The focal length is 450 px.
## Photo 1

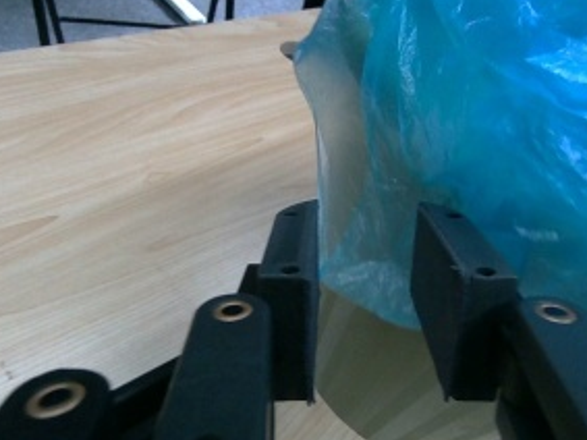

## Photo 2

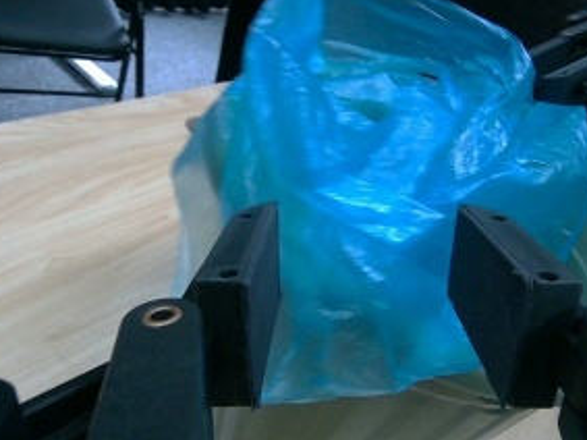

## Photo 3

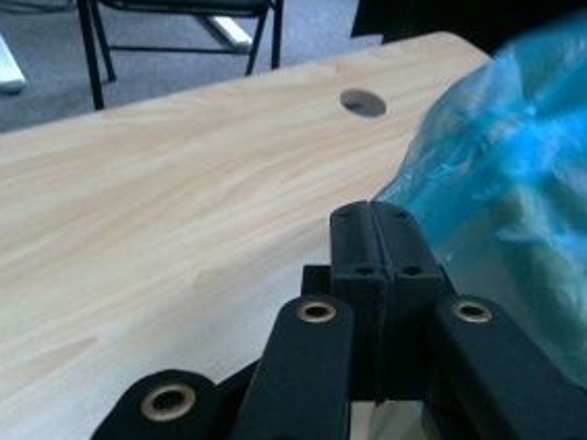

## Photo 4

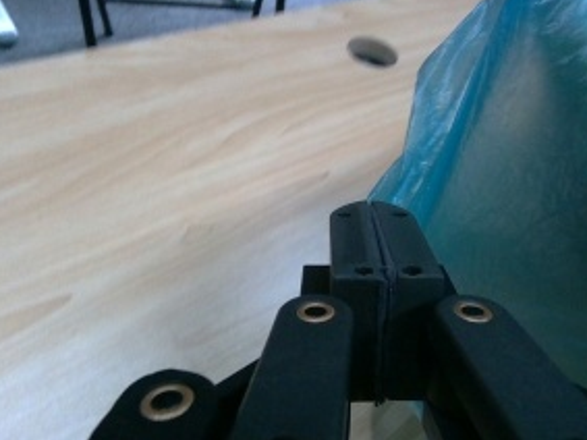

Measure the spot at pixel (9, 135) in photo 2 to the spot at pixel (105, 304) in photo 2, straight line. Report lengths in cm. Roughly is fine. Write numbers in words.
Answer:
Twenty-three centimetres
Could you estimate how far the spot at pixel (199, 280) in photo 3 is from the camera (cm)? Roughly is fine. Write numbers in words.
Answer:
Twenty-nine centimetres
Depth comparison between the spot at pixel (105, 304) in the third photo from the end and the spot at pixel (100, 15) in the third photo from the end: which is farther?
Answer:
The spot at pixel (100, 15) in the third photo from the end
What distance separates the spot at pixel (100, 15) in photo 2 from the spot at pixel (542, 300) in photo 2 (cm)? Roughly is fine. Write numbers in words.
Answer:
One hundred twenty-nine centimetres
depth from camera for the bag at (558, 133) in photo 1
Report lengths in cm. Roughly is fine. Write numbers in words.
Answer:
Ten centimetres
